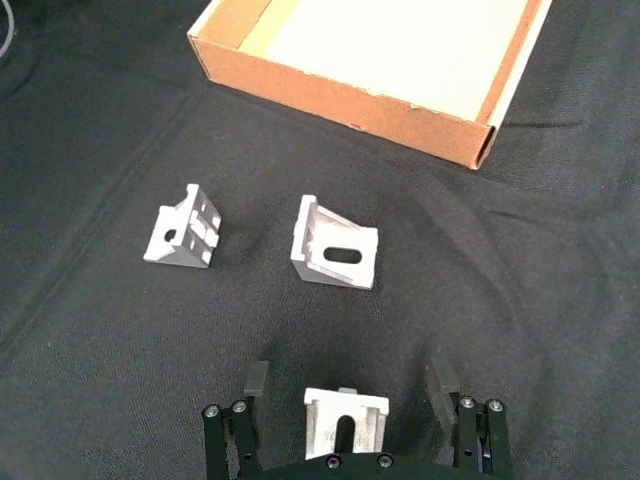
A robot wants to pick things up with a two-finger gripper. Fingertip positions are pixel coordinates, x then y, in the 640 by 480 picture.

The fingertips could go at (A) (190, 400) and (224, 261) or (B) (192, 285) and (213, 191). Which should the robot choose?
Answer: B

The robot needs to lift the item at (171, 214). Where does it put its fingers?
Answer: [[153, 227], [230, 237]]

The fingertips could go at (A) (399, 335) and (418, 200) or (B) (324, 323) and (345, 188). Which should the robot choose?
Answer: B

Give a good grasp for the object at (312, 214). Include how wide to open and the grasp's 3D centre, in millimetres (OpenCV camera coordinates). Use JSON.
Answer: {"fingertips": [[322, 301], [342, 206]], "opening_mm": 57, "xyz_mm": [8, 6, 220]}

